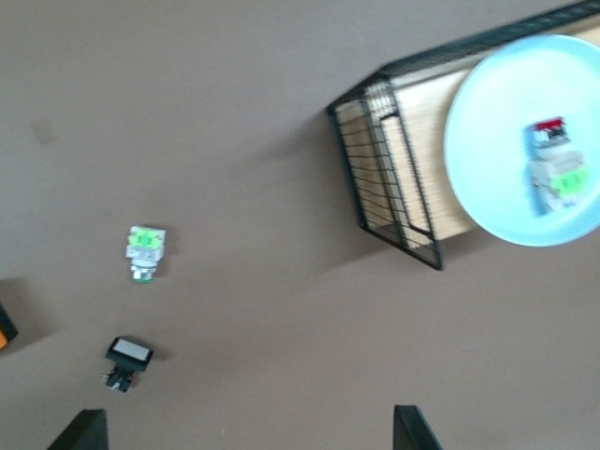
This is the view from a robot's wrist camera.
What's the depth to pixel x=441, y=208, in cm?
45.3 centimetres.
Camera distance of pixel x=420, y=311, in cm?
Close to 63.5 centimetres.
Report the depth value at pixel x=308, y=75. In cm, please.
About 57.9 centimetres from the camera.
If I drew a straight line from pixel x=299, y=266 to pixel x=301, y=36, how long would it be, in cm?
About 27.6 centimetres apart.
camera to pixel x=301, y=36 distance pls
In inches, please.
I'd say 22.6 inches.
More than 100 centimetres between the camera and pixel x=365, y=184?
no
